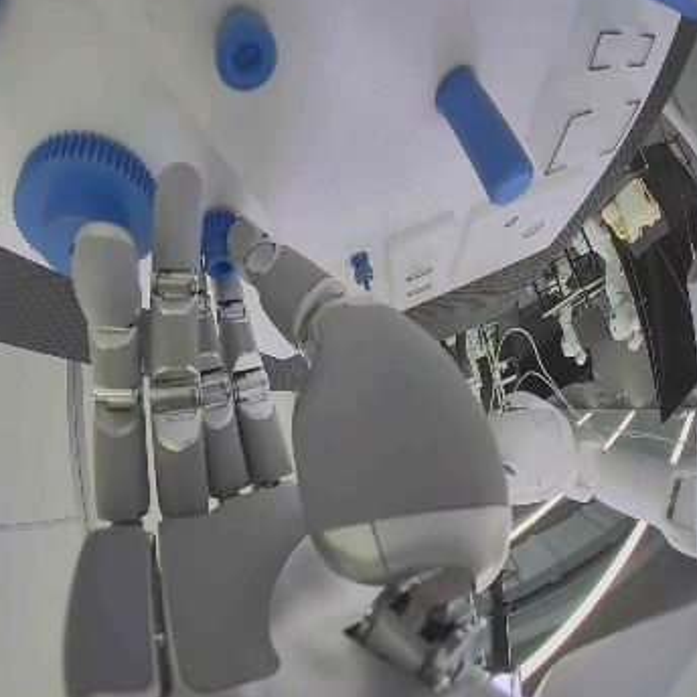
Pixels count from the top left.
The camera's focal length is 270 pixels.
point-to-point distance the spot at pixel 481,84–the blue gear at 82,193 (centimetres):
15.3
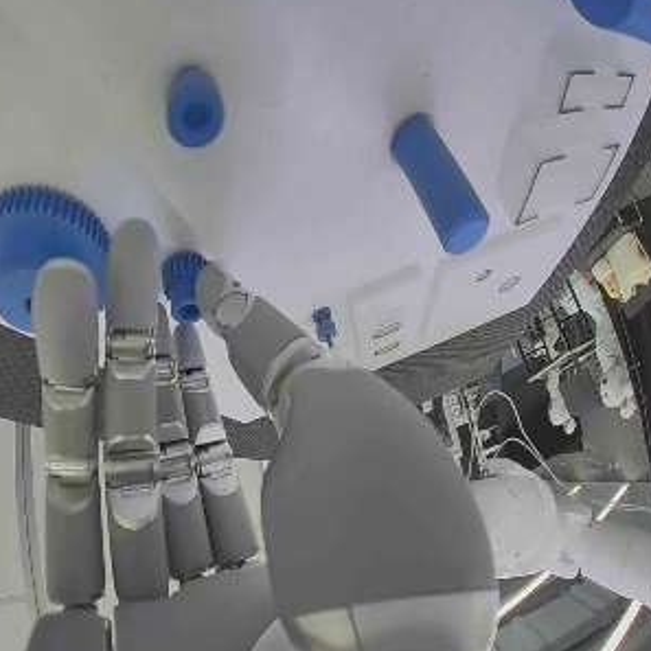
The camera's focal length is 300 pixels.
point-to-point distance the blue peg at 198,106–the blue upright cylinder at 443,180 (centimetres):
7.0
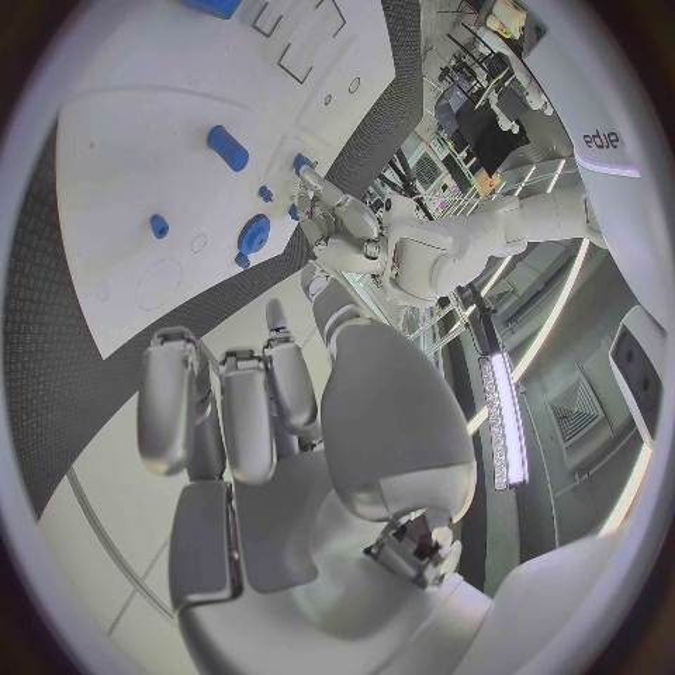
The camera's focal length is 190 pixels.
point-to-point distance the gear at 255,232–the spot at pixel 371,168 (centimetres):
43.1
